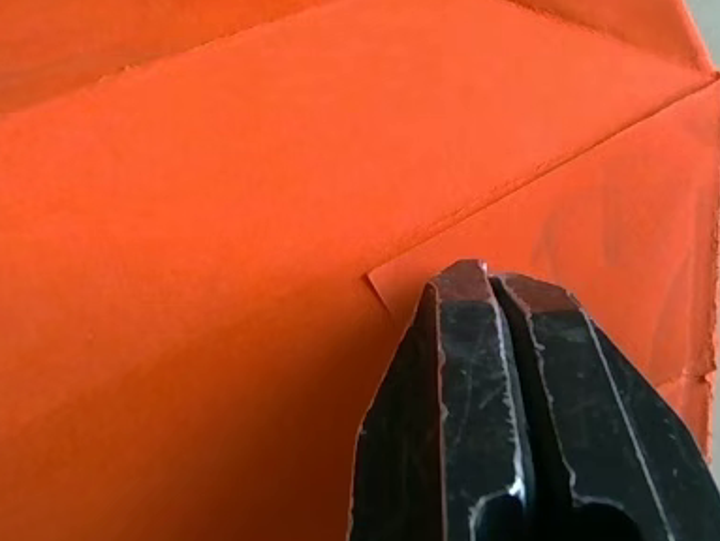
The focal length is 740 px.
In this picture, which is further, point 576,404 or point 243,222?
point 243,222

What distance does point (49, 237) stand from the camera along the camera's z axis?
0.11 meters

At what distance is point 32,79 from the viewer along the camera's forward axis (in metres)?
0.12

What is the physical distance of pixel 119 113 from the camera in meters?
0.12

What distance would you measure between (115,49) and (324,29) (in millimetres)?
34

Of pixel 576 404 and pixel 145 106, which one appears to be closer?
pixel 576 404

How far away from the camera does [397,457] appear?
65 mm

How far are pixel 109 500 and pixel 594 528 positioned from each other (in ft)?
0.20

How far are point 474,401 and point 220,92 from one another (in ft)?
0.24

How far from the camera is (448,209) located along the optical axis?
0.363ft

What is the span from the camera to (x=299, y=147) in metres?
0.12

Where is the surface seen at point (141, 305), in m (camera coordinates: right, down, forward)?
(-0.029, 0.004, 0.105)

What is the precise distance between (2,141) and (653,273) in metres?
0.10

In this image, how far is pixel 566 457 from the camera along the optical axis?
61mm

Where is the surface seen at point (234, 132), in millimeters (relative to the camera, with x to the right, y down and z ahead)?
(-19, -22, 116)

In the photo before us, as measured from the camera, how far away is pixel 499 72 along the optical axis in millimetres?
121

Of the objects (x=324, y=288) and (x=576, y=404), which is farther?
(x=324, y=288)

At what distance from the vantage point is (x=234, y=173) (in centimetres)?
11.3

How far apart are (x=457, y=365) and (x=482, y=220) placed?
4.3 centimetres

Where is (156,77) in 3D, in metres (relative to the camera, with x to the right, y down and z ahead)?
(-0.032, -0.031, 0.120)
